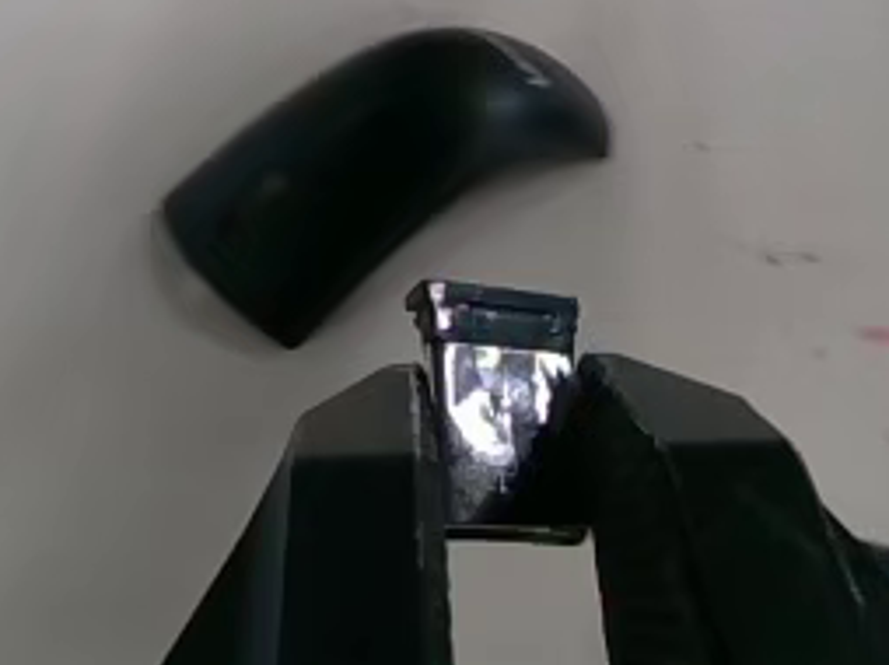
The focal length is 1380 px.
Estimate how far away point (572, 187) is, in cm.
33.3
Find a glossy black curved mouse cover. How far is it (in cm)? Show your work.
Position in the image: (285, 218)
Endpoints: (203, 275), (551, 60)
Size in pixels = sqrt((551 - 203)**2 + (275 - 60)**2) = 409 px
Real size ~ 9.7 cm
Distance = focal length * real size / size in pixels = 1380 * 9.7 / 409 = 32.7 cm
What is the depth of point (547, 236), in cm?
32.3
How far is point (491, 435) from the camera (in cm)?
10.0
